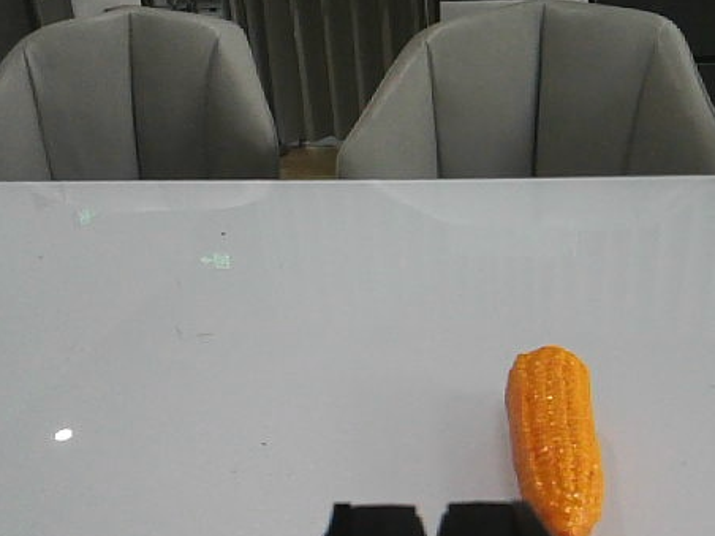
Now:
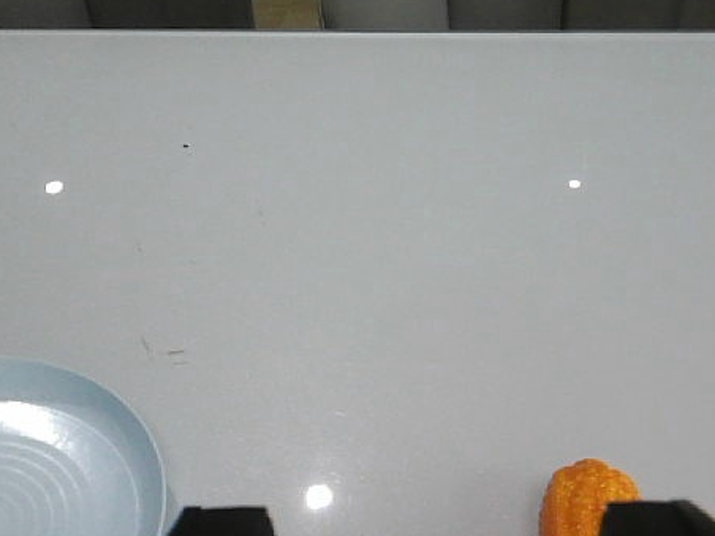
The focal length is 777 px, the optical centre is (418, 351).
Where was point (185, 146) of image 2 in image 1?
[223, 234]
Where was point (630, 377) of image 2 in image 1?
[584, 340]
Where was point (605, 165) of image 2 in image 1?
[562, 238]
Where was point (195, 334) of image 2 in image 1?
[221, 325]
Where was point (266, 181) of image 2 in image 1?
[286, 250]
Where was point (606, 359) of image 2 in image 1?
[564, 331]
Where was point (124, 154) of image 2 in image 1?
[171, 239]
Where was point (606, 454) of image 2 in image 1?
hidden
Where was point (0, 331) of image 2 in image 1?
[57, 326]
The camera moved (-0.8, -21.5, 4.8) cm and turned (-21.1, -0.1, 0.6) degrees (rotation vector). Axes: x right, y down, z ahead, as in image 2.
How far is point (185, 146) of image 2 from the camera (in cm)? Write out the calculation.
In image 1: (223, 234)
Lens distortion: small
Without the rotation = (223, 234) rotated by (21.1, 0.1, -0.6) degrees = (195, -89)
Parallax in y = -89 − 146 = -235 px
Pixels from centre = -89 − 351 = -440 px
Depth = (focal length × move down − pixels from centre × move ahead) ÷ parallax = (777 × (-21.5) − (-440) × 4.8) ÷ (-235) = (-16705.5 − (-2112)) ÷ (-235) = -14593.5 ÷ (-235) = 62.1 cm
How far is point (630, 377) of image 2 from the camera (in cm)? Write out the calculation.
In image 1: (584, 340)
Lens distortion: small
Without the rotation = (584, 340) rotated by (21.1, 0.1, -0.6) degrees = (597, 36)
Parallax in y = 36 − 377 = -341 px
Pixels from centre = 36 − 351 = -315 px
Depth = (focal length × move down − pixels from centre × move ahead) ÷ parallax = (777 × (-21.5) − (-315) × 4.8) ÷ (-341) = (-16705.5 − (-1512)) ÷ (-341) = -15193.5 ÷ (-341) = 44.6 cm
